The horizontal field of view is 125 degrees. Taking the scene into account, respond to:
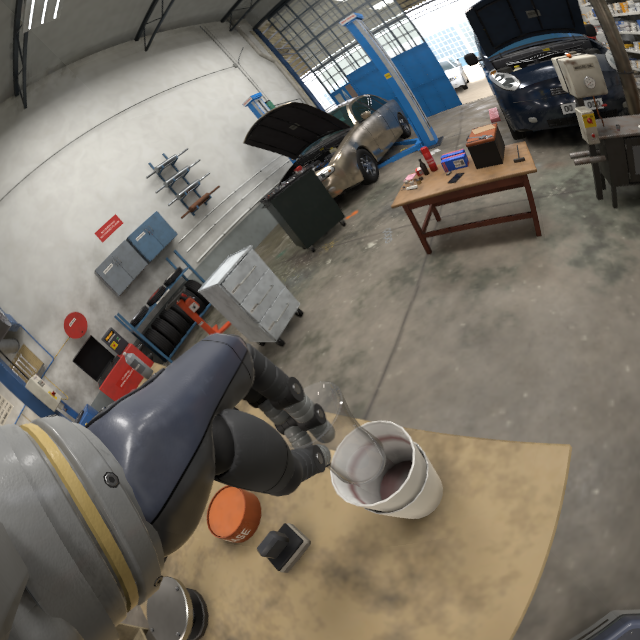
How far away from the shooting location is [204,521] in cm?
48.2

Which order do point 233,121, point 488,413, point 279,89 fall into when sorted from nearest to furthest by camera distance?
point 488,413 → point 233,121 → point 279,89

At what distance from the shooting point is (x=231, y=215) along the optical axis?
5.469 m

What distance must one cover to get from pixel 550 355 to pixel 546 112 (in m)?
2.566

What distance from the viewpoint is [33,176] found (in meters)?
2.674

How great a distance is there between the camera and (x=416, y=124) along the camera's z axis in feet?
13.184

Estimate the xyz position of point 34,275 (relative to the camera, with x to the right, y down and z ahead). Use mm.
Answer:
(-4282, -667, 2874)

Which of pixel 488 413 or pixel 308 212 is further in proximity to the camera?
pixel 308 212

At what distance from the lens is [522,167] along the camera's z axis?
1301 millimetres

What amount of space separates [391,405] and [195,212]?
5036 mm

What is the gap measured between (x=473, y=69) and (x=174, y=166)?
23.920 meters

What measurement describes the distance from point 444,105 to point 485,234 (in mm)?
6797

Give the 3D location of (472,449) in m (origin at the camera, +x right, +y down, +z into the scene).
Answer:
(0.200, 0.169, 0.322)

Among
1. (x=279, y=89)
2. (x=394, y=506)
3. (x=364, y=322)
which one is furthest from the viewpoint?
(x=279, y=89)

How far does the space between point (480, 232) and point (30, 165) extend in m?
6.256

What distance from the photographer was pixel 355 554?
0.994ft

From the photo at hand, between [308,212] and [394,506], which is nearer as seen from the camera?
[394,506]

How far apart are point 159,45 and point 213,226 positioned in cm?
501.9

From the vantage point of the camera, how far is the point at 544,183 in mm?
1828

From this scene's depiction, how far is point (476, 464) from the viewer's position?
305mm

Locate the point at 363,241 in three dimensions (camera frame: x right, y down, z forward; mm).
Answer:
(463, -835, 3021)

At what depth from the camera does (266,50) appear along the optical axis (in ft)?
20.010

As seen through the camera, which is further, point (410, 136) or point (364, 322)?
point (410, 136)
